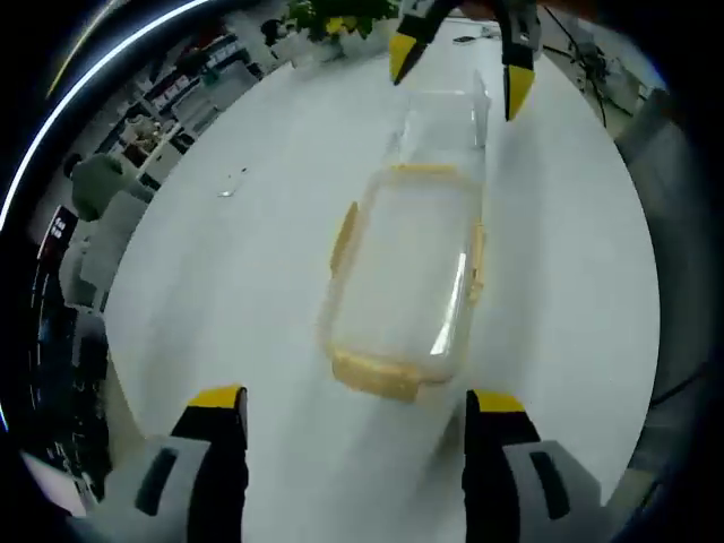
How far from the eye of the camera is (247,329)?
21.1 cm

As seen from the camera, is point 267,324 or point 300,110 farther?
point 300,110

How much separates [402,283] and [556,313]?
0.406 ft

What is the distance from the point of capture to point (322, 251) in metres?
0.214

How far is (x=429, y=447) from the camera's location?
0.127 metres

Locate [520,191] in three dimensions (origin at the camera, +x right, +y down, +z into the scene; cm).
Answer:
(15.0, -8.2, 17.3)

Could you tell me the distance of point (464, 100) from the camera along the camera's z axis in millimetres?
251

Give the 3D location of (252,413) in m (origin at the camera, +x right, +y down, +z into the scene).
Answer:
(-0.096, 0.120, 0.176)

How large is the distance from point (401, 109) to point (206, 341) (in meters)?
0.398

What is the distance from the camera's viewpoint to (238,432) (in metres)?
0.068

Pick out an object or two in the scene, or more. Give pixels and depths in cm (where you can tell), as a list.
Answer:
- clear plastic container [407,283]
- plant [334,20]
- white table [226,283]: 24.5 cm

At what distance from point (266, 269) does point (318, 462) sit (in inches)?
7.29

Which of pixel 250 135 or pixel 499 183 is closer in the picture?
pixel 499 183

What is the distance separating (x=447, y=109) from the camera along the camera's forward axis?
9.86 inches

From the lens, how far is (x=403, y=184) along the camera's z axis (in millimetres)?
215

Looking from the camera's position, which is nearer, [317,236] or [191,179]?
[317,236]

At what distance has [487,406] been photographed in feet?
0.265

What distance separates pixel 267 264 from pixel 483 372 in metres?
0.216
